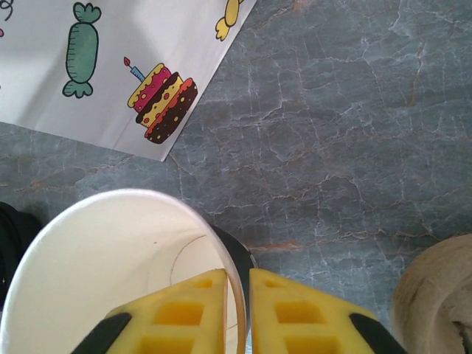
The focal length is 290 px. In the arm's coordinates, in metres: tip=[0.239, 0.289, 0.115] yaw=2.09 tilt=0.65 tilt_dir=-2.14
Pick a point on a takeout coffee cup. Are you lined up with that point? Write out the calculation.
Takeout coffee cup: at (122, 245)
Where the gripper would land, going straight down: (290, 245)
Gap right in the image ≈ -0.064 m
Gap up in the image ≈ 0.008 m
Image right, in the arm's axes = (cos(yaw), sin(yaw)) = (cos(2.09), sin(2.09)) = (-0.496, 0.868)
Image up, in the arm's axes = (-sin(yaw), cos(yaw)) = (-0.868, -0.496)
Move = gap right · image right + gap up · image up = -0.064 · (-0.496, 0.868) + 0.008 · (-0.868, -0.496) = (0.025, -0.060) m
New position = tip + move = (0.239, 0.289) + (0.025, -0.060) = (0.264, 0.229) m
Length of the move = √(0.025² + (-0.060)²) = 0.065 m
Lined up (within 0.02 m)? 0.065 ≥ 0.02, so no
